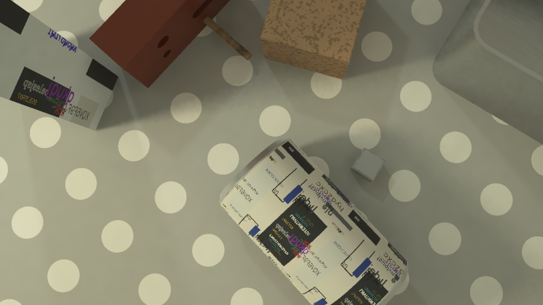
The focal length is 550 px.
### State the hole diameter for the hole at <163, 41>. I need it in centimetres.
1

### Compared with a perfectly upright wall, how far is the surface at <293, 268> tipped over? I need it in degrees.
43

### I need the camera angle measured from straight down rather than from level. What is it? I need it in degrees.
6

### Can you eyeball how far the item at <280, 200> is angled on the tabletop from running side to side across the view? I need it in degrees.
47

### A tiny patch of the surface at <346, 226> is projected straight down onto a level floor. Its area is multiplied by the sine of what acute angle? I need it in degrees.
55

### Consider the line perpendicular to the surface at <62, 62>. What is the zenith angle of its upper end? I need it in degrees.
90

